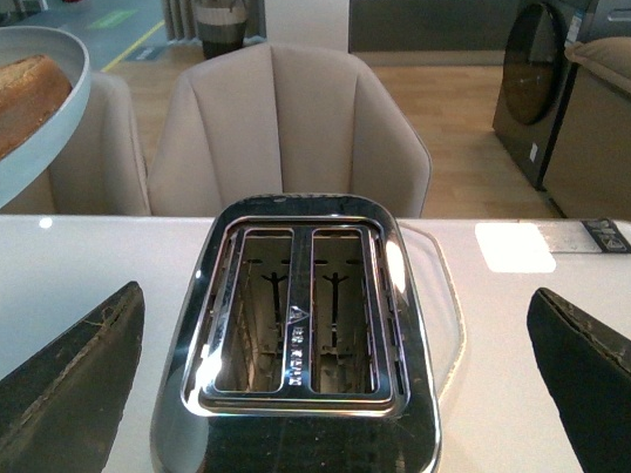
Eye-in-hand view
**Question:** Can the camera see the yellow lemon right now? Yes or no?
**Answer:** no

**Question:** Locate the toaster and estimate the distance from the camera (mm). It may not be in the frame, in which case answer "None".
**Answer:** (297, 333), 281 mm

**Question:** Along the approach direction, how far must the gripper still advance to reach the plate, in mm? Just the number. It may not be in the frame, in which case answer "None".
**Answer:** 87

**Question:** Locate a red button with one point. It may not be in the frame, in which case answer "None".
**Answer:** None

